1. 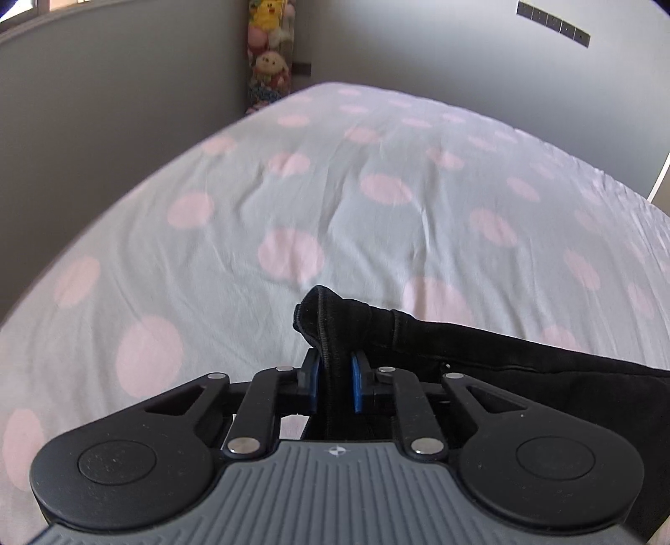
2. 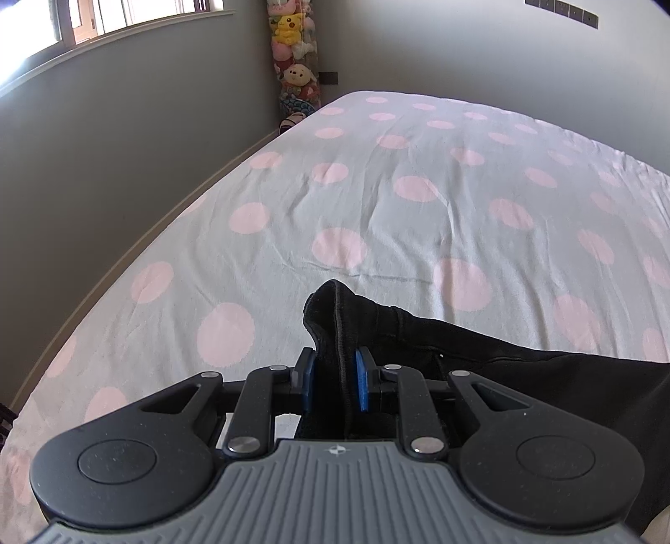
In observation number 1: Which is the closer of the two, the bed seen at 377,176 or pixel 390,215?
pixel 390,215
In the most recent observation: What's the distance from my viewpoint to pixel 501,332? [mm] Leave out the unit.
269
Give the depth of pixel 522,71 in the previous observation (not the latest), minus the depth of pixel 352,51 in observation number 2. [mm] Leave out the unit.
-338
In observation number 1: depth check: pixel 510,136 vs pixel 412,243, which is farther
pixel 510,136
